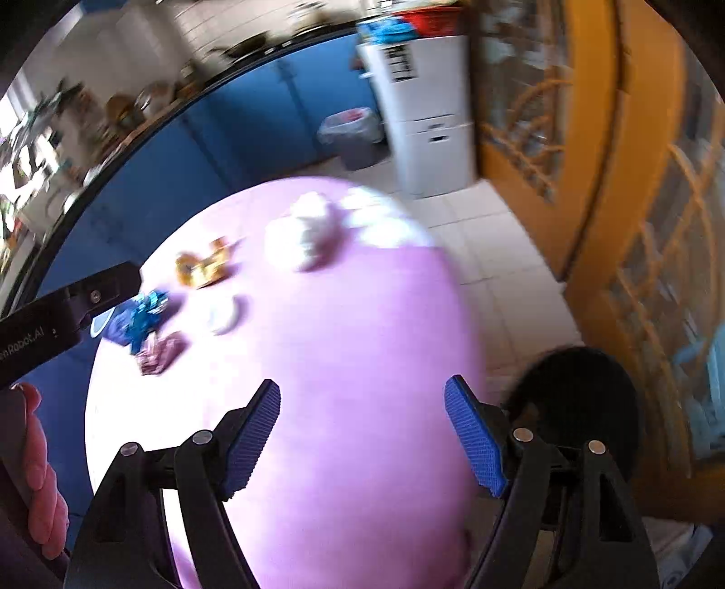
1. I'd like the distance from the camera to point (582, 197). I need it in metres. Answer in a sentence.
The estimated depth of point (582, 197) from the camera is 0.489 metres.
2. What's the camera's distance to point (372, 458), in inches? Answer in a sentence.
The estimated depth of point (372, 458) from the camera is 5.7 inches.
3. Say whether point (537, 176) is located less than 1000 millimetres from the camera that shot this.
Yes
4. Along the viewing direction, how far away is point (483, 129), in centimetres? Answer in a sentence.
Along the camera's viewing axis, point (483, 129) is 89.0 centimetres out.
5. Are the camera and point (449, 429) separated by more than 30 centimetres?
No
